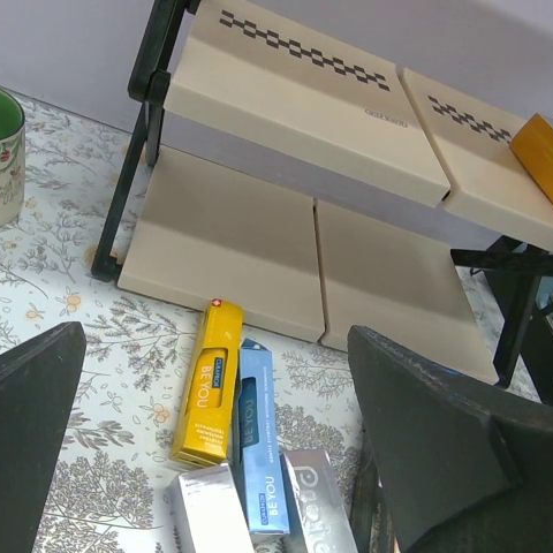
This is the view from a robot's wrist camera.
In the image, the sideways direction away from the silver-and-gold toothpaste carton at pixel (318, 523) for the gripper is left.
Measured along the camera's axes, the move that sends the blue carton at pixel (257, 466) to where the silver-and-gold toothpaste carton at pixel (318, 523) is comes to 47 millimetres to the right, 41 millimetres down and 12 millimetres back.
